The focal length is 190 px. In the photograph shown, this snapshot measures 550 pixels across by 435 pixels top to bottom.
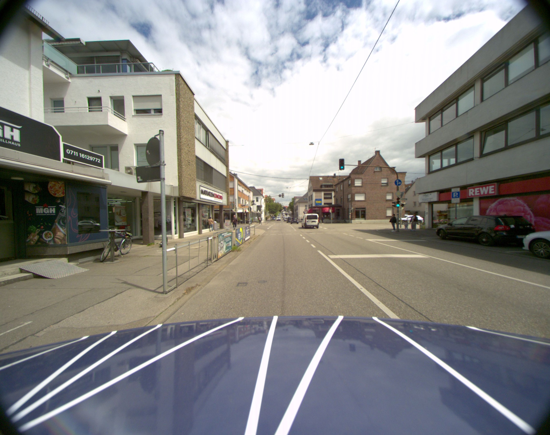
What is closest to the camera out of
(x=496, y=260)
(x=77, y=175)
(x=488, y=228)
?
(x=77, y=175)

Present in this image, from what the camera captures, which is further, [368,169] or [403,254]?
[368,169]

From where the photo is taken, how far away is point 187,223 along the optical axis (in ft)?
49.2

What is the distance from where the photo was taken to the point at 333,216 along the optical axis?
46096mm

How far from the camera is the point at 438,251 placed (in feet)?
28.3

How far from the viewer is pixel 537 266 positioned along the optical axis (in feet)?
20.1

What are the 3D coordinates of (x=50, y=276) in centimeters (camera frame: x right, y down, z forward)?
(-600, 151, 513)

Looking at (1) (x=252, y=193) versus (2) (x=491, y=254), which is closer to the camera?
(2) (x=491, y=254)

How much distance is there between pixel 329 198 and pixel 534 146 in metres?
51.7

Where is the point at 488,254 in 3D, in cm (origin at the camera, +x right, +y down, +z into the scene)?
(877, 143, 796)

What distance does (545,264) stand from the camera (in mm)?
6308

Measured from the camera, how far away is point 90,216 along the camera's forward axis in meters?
6.63

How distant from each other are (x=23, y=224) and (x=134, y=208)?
740cm

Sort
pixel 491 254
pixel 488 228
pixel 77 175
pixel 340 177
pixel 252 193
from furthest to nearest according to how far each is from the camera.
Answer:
pixel 340 177
pixel 252 193
pixel 488 228
pixel 491 254
pixel 77 175

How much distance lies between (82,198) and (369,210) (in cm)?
4114

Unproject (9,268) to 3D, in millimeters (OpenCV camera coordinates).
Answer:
(-7434, 1353, 5393)

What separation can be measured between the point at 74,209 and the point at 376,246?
12329 millimetres

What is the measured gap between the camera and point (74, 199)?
6135mm

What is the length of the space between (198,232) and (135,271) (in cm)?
1078

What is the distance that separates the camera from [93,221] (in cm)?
676

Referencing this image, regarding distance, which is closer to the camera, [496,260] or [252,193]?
[496,260]

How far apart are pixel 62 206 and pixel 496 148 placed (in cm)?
2429

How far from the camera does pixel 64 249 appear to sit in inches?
229
